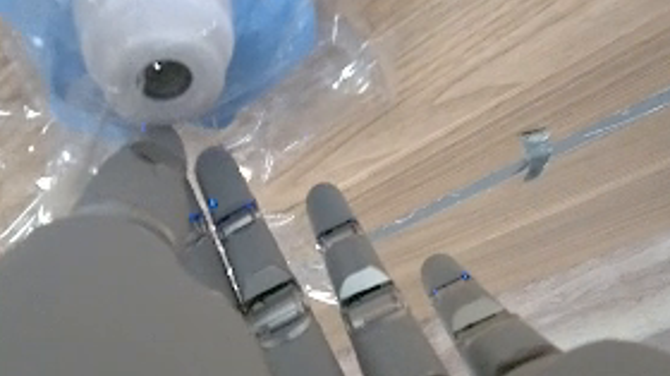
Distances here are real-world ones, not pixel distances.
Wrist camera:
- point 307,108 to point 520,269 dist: 34.8 cm
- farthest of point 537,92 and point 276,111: point 537,92
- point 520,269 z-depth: 51.0 cm
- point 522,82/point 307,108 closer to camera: point 307,108
